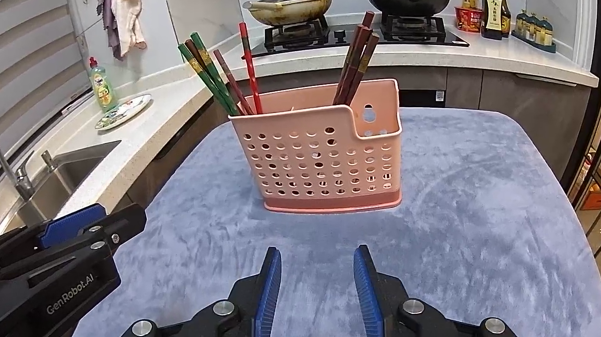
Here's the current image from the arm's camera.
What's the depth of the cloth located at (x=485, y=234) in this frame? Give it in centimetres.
The cloth located at (x=485, y=234) sits about 28.1 centimetres away.
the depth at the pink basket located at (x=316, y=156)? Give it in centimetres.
Depth: 30.4 centimetres.
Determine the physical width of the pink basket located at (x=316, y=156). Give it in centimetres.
Around 17.7 centimetres across.
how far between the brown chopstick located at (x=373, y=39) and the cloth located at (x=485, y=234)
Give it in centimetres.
About 24.7 centimetres apart.
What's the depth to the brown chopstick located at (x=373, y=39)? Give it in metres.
It's roughly 0.205 metres from the lens.
